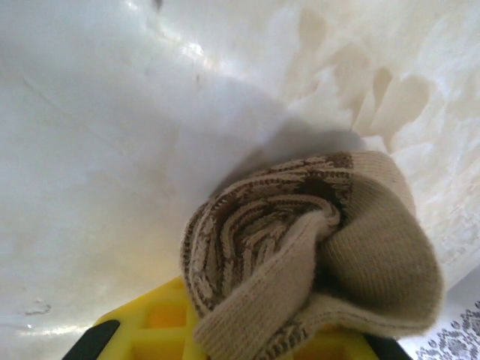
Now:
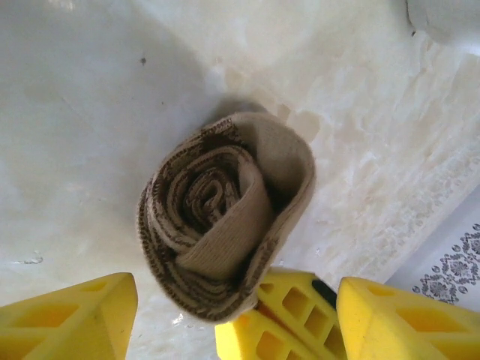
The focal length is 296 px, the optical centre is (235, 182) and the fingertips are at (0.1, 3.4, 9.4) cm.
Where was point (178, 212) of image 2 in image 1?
[232, 241]
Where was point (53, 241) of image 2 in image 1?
[61, 284]
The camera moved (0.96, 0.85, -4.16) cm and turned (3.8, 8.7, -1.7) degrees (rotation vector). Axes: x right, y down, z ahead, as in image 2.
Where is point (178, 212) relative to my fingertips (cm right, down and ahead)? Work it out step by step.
Match in image 1: (232, 241)
Lens distortion: small
Without the rotation = (232, 241) rotated by (-3.8, -8.7, 1.7) degrees = (184, 262)
Parallax in y = 262 - 212 = 50 px
Pixels from centre = 262 - 182 = 80 px
Depth = (focal length · move down - pixels from centre · move ahead) / parallax = (296 · 0.85 - 80 · (-4.16)) / 50 = (251.6 - (-332.8)) / 50 = 584.4 / 50 = 11.7 cm
Right of the camera = (x - centre x) · depth / focal length = (178 - 235) · 11.7 / 296 = -2.3 cm
Down from the camera = (y - centre y) · depth / focal length = (212 - 182) · 11.7 / 296 = 1.2 cm
Offset = (right, down, depth) - fingertips = (-2.3, 1.2, 11.7) - (0.1, 3.4, 9.4) = (-2.4, -2.2, 2.3) cm
Between the fingers? no
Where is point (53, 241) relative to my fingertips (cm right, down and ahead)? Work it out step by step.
Match in image 1: (61, 284)
Lens distortion: small
Without the rotation = (61, 284) rotated by (-3.8, -8.7, 1.7) degrees = (-16, 313)
Parallax in y = 313 - 241 = 72 px
Pixels from centre = 313 - 182 = 131 px
Depth = (focal length · move down - pixels from centre · move ahead) / parallax = (296 · 0.85 - 131 · (-4.16)) / 72 = (251.6 - (-544.96)) / 72 = 796.56 / 72 = 11.1 cm
Right of the camera = (x - centre x) · depth / focal length = (53 - 235) · 11.1 / 296 = -6.8 cm
Down from the camera = (y - centre y) · depth / focal length = (241 - 182) · 11.1 / 296 = 2.2 cm
Offset = (right, down, depth) - fingertips = (-6.8, 2.2, 11.1) - (0.1, 3.4, 9.4) = (-6.9, -1.2, 1.7) cm
Between the fingers? no
